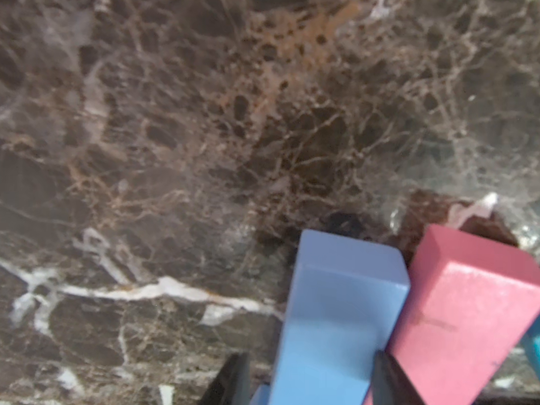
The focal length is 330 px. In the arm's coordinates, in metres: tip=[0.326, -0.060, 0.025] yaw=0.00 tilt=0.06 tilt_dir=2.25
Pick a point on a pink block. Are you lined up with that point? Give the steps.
Pink block: at (467, 317)
Spot straight below the gripper: (311, 368)
Offset right in the picture ≈ 0.040 m
Offset up in the picture ≈ 0.022 m
Picture right, in the arm's axes = (cos(yaw), sin(yaw)) = (cos(0.00), sin(0.00)) = (1.000, 0.000)
Picture up, in the arm's axes = (-sin(yaw), cos(yaw)) = (0.000, 1.000)
Move = offset right × picture right + offset up × picture up = 0.040 × (1.000, 0.000) + 0.022 × (0.000, 1.000) = (0.040, 0.022) m
Target = tip + move = (0.326, -0.060) + (0.040, 0.022) = (0.366, -0.038) m
Length of the move = √(0.040² + 0.022²) = 0.046 m
Lined up (within 0.02 m)? 0.046 ≥ 0.02, so no
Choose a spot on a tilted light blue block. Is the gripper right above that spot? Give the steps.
Tilted light blue block: at (334, 327)
Spot straight below the gripper: (311, 368)
Offset right in the picture ≈ 0.006 m
Offset up in the picture ≈ 0.016 m
Picture right, in the arm's axes = (cos(yaw), sin(yaw)) = (cos(0.00), sin(0.00)) = (1.000, 0.000)
Picture up, in the arm's axes = (-sin(yaw), cos(yaw)) = (0.000, 1.000)
Move = offset right × picture right + offset up × picture up = 0.006 × (1.000, 0.000) + 0.016 × (0.000, 1.000) = (0.006, 0.016) m
Target = tip + move = (0.326, -0.060) + (0.006, 0.016) = (0.332, -0.044) m
Length of the move = √(0.006² + 0.016²) = 0.017 m
Lined up (within 0.02 m)? 0.017 < 0.02, so yes
